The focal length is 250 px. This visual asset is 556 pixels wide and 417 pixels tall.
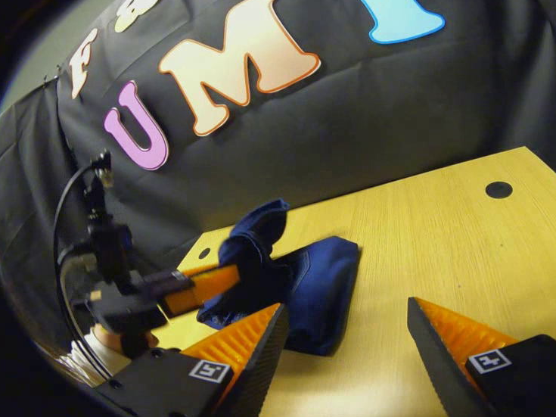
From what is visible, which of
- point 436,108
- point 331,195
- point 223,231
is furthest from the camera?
point 223,231

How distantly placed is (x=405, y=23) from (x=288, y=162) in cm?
46.2

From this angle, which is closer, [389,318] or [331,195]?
[389,318]

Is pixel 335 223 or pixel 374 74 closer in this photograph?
pixel 374 74

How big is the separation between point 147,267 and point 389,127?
1312mm

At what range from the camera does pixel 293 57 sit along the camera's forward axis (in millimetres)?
423

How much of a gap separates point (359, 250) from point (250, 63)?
0.525 m

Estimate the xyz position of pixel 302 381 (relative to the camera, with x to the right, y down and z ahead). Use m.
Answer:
(0.013, 0.303, 0.289)

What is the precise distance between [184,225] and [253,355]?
0.889m

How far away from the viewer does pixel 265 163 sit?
24.68 inches

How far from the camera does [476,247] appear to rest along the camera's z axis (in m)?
0.298

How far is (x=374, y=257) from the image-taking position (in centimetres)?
42.2

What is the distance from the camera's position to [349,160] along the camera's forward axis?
0.544 metres

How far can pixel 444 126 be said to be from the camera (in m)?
0.408

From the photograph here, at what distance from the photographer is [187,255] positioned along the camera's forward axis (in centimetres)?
90.9

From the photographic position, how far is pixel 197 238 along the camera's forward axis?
0.953 m

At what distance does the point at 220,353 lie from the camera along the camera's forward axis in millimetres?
95

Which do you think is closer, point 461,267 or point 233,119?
point 461,267

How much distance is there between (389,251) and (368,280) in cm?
7.8

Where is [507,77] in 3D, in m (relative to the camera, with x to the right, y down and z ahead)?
(0.467, -0.336, 0.271)

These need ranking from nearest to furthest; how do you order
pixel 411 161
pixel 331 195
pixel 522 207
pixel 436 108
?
pixel 522 207 < pixel 436 108 < pixel 411 161 < pixel 331 195

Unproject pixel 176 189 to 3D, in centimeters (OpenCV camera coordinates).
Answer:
(-35.4, -6.9, 78.7)

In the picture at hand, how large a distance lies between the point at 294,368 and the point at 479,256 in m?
0.368
